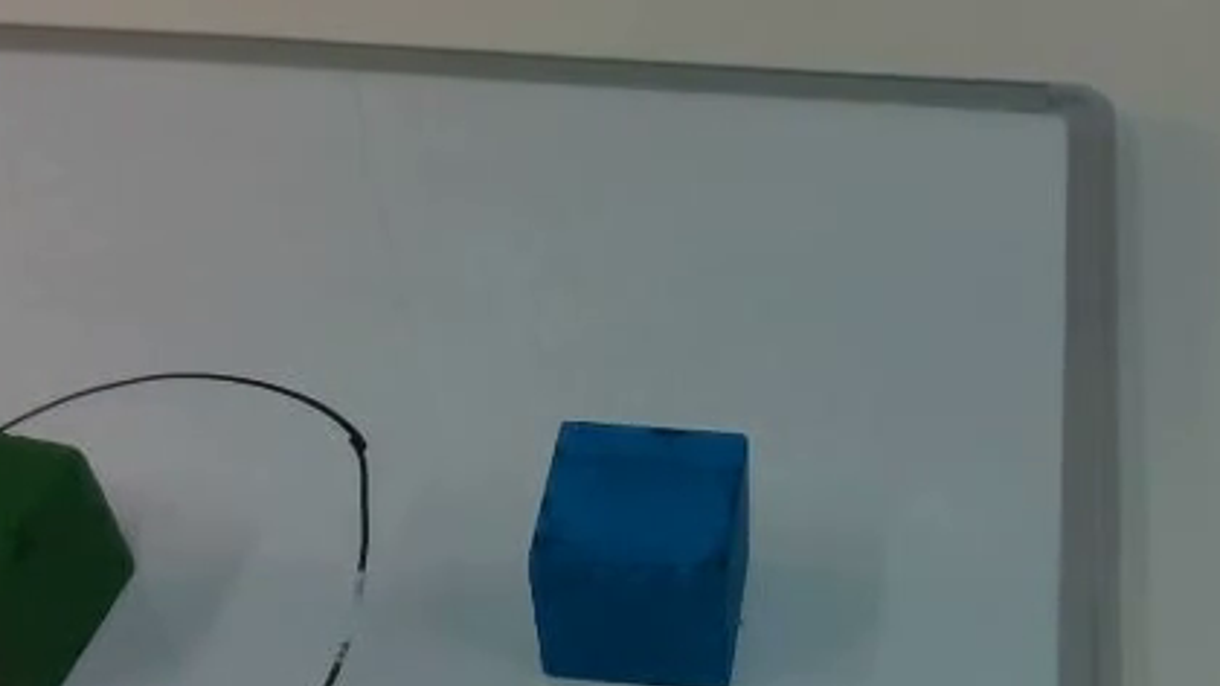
grip width for the blue cube = 5.2 cm
true distance the whiteboard at [477, 257] to the blue cube at [646, 513] = 18.3 cm
deeper object, the whiteboard vs the blue cube = The whiteboard
